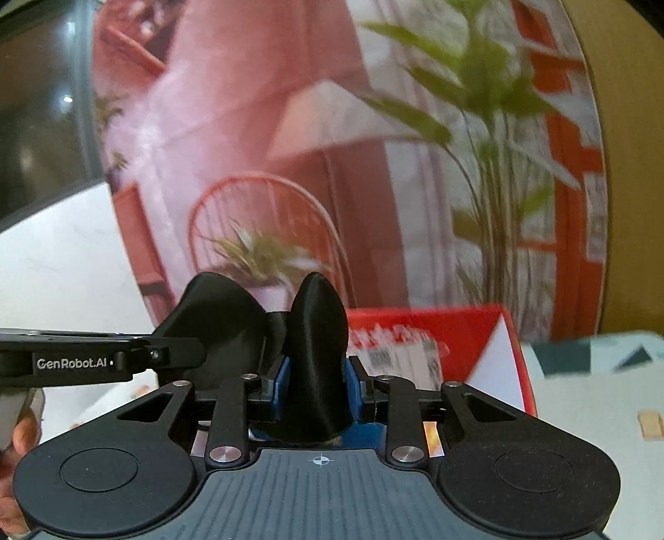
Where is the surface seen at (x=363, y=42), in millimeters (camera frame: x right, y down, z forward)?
(76, -405, 387)

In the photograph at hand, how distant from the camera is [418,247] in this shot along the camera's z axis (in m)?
0.514

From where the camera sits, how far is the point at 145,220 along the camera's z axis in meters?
0.760

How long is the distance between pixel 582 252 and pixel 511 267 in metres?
0.140

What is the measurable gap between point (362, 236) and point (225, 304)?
38.7 cm

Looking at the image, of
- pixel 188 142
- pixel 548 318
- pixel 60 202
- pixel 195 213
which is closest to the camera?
pixel 548 318

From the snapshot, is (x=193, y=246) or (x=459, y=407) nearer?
(x=459, y=407)

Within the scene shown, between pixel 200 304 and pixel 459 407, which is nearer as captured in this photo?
pixel 459 407

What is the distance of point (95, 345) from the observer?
0.546 ft

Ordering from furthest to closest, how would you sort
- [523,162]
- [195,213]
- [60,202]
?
[60,202]
[195,213]
[523,162]

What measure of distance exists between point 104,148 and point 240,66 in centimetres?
57.2

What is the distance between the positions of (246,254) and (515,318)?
55.5 cm

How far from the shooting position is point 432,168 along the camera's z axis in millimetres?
445

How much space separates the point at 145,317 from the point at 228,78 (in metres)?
0.931

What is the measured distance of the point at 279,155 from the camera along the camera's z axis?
0.536 metres

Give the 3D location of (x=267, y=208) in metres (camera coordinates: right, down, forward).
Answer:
(-0.099, -0.160, 0.594)

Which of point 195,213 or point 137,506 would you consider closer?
point 137,506

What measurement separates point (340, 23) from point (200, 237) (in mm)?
557

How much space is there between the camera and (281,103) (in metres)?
0.490

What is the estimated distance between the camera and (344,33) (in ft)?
1.278

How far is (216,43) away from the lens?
473 mm

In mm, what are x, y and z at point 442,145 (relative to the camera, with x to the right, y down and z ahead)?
(196, -226, 421)

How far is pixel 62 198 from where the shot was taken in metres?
0.849
